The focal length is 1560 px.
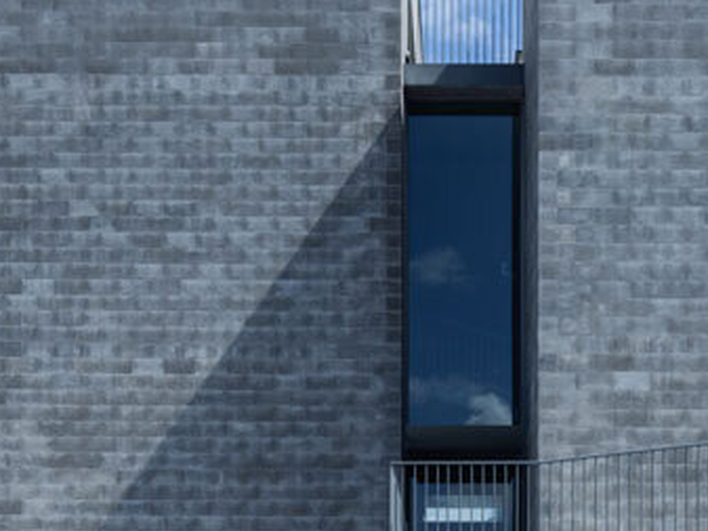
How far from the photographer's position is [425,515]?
603 inches

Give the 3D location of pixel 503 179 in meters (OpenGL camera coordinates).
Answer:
(1.58, 0.92, -16.67)

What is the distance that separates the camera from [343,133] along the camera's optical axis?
16.1 m

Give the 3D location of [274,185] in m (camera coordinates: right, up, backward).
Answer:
(-0.77, 0.80, -16.20)

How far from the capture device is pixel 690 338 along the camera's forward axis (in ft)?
45.6

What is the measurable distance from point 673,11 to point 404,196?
358 cm

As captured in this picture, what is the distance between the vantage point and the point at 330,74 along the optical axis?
16.2 metres

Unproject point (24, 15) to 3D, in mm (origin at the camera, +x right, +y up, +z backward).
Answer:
(-3238, 2522, -16745)

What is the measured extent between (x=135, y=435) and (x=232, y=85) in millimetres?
3630

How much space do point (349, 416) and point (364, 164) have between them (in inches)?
100

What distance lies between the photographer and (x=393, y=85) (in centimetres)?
1611

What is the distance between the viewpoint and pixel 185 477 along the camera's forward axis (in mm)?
16069

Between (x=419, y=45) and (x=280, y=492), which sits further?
(x=419, y=45)

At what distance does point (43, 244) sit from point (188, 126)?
185 centimetres

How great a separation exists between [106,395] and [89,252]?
1438 millimetres

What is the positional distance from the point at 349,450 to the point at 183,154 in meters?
3.42

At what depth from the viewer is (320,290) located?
1606cm

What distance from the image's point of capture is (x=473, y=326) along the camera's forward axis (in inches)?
651

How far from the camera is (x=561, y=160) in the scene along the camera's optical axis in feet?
46.8
